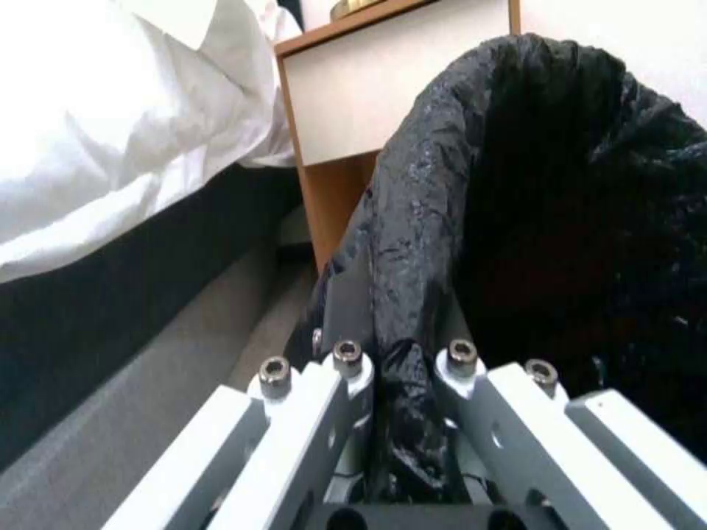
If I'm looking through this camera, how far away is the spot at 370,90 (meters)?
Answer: Maybe 0.579 m.
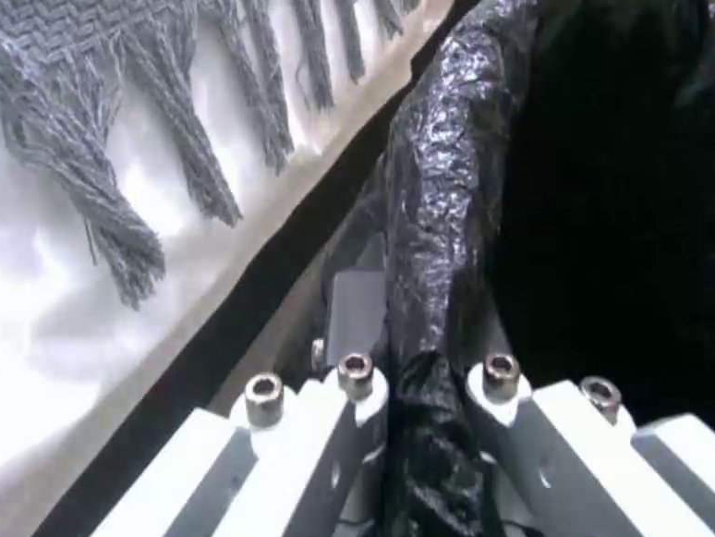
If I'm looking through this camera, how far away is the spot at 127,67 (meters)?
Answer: Maybe 0.219 m.
